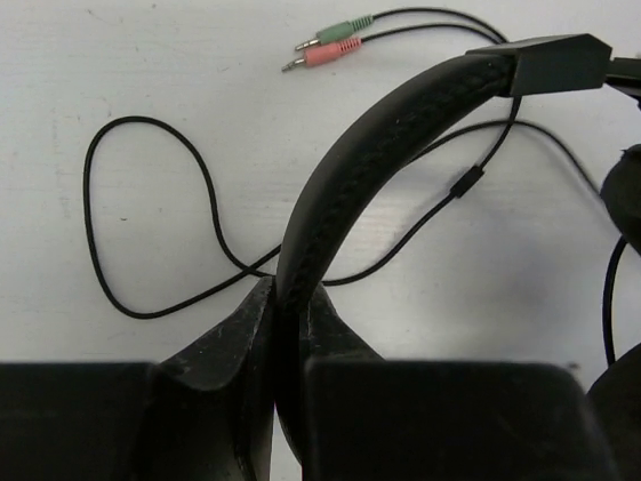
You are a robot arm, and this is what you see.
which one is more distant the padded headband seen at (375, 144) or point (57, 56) point (57, 56)
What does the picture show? The picture shows a gripper at the headband of a black wired headset above a white surface.
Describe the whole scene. A black headset with a padded headband is held between dark gripper jaws at the bottom of the view. Its thin black cable loops across a scuffed white surface. The cable splits into two audio plugs, one green and one pink, near the top.
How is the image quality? The image is a little soft and grainy, with a brighter glare on the right side of the surface.
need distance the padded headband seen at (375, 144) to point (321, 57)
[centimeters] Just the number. 17.3
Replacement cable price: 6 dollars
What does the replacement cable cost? The replacement cable costs 6 dollars.
